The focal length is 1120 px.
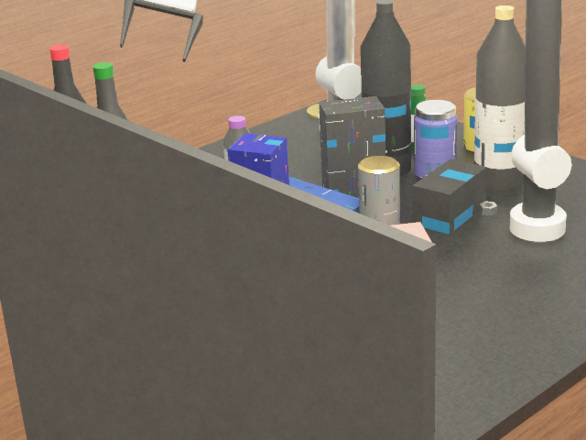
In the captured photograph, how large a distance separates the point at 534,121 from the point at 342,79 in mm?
540

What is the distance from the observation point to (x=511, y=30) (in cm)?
185.3

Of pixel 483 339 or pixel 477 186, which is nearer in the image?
pixel 483 339

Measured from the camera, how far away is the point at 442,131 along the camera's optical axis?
1949 mm

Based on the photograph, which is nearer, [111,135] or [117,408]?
[111,135]

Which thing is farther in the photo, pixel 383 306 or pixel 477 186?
pixel 477 186

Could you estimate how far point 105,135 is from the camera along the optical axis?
152.4 cm

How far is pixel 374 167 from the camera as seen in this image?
5.791ft

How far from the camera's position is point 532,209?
176.7 centimetres

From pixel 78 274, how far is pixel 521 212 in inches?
27.80

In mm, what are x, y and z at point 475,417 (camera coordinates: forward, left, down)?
(1373, -224, 242)

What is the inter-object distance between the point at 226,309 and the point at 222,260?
0.233 ft

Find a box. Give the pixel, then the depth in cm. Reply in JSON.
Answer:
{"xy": [350, 139], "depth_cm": 189.7}

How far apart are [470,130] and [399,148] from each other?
0.167 meters

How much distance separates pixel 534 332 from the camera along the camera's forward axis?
153.9cm

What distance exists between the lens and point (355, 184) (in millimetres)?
1935

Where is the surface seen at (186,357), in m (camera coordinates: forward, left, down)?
(1.567, 0.149, 0.191)

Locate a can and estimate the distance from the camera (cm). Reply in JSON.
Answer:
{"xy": [380, 189], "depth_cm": 176.4}

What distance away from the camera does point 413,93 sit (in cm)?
209.0
